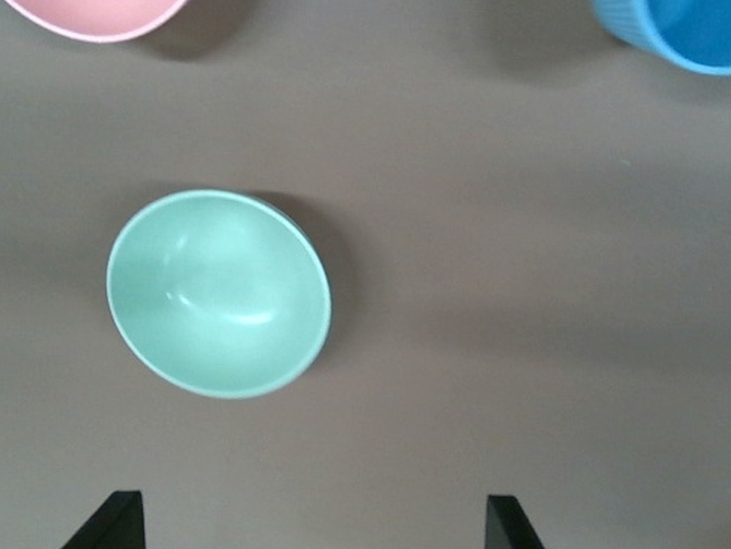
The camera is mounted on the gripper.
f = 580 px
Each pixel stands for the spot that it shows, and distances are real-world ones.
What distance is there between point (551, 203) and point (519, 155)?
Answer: The segment joining point (551, 203) and point (519, 155) has a length of 3.8 cm.
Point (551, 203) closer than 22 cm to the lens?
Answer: no
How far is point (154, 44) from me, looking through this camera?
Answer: The distance between the lens and point (154, 44) is 35.0 cm.
